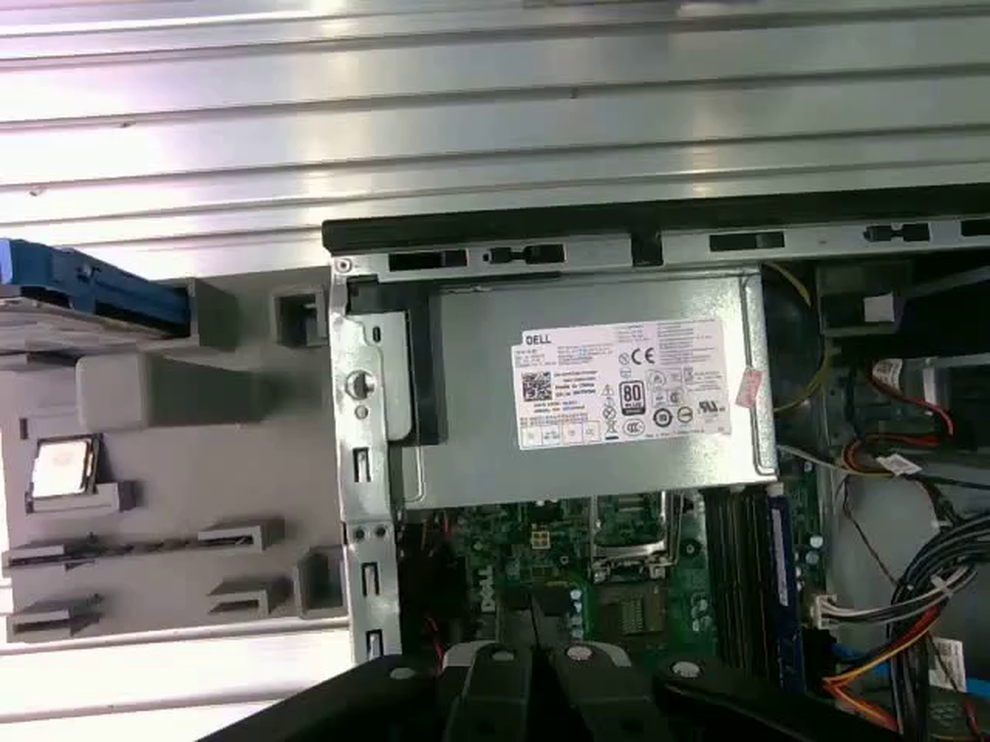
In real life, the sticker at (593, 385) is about 8 centimeters long.
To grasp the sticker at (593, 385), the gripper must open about 4 centimeters.
